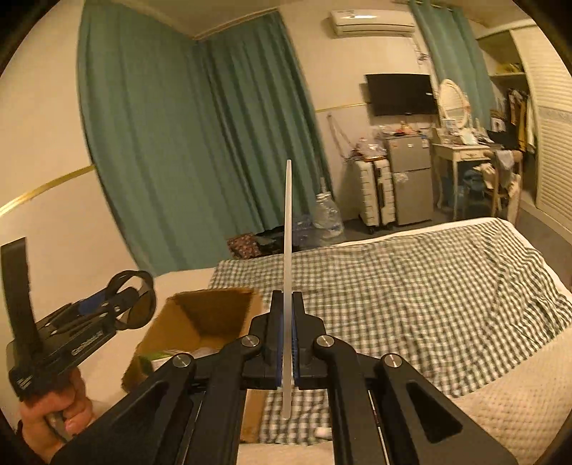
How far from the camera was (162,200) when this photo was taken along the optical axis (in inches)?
42.91

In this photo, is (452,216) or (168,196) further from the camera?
(452,216)

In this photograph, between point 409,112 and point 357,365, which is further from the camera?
point 409,112

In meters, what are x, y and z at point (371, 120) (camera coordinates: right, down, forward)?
(0.797, -1.119, 1.727)

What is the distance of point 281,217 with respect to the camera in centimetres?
236.7

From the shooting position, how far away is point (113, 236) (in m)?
0.702

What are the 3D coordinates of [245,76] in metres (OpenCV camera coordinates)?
(-0.401, -1.621, 1.718)

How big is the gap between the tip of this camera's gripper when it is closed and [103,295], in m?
0.210

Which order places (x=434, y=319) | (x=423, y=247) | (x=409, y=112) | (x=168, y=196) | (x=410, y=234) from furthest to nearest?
(x=409, y=112)
(x=168, y=196)
(x=410, y=234)
(x=423, y=247)
(x=434, y=319)

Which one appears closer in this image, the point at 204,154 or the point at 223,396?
the point at 223,396

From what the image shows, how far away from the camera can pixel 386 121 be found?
66.83 inches

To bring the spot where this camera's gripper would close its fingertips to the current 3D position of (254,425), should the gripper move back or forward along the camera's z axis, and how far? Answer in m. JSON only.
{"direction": "forward", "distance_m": 0.140}

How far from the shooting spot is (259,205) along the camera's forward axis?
2313 millimetres

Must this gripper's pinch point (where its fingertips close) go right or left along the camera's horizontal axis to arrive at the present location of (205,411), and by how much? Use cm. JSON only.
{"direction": "left", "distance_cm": 2.4}

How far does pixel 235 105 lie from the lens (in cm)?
186.7

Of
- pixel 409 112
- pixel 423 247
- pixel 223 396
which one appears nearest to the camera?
pixel 223 396

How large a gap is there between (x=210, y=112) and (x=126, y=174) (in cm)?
127.0

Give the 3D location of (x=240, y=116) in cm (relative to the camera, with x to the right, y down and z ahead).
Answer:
(-45.0, -123.6, 192.1)

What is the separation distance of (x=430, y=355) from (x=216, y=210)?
171.9 cm

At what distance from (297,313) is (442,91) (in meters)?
2.456

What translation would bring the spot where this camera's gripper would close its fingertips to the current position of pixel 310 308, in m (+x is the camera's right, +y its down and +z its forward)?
(0.058, 0.126, 0.381)

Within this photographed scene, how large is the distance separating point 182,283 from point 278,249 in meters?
1.260

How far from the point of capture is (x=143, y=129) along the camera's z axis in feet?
3.109

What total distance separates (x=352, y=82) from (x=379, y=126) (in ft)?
1.617

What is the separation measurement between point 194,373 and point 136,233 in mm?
1061

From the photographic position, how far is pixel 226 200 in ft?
6.357

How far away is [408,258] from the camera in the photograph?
1.763 ft
